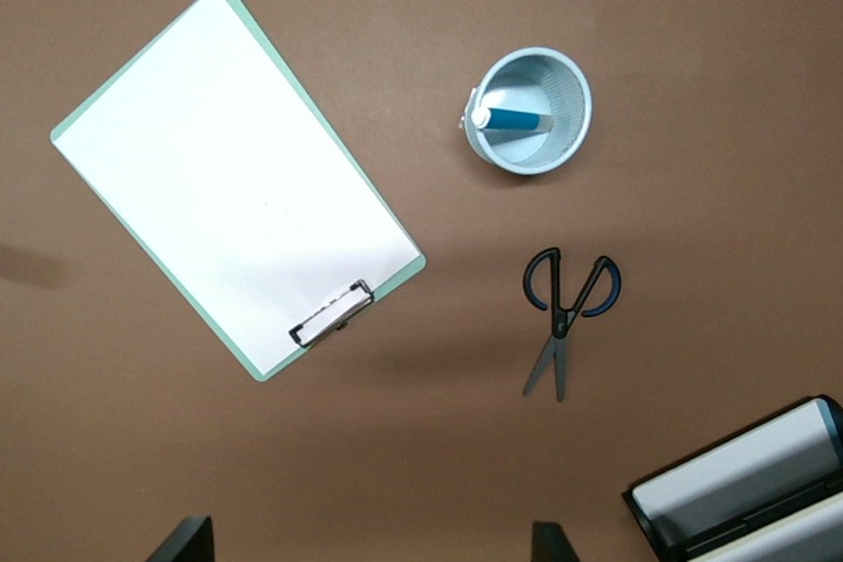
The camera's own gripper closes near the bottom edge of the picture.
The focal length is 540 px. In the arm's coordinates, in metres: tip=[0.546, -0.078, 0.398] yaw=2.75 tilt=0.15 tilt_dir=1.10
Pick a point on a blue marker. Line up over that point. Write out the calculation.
Blue marker: pixel (485, 118)
Going straight down, the gripper lands at: (402, 291)
Gap right in the image ~ 0.066 m
Gap up in the image ~ 0.150 m
Image right, in the arm's axes = (cos(yaw), sin(yaw)) = (cos(2.75), sin(2.75)) = (-0.924, 0.382)
Image up, in the arm's axes = (-sin(yaw), cos(yaw)) = (-0.382, -0.924)
Move = gap right * image right + gap up * image up = 0.066 * (-0.924, 0.382) + 0.150 * (-0.382, -0.924) = (-0.118, -0.113) m
Goal = tip + move = (0.546, -0.078) + (-0.118, -0.113) = (0.428, -0.191) m
Length of the move = sqrt((-0.118)**2 + (-0.113)**2) = 0.163 m
Lined up before moving (within 0.02 m)? 0.163 >= 0.02, so no
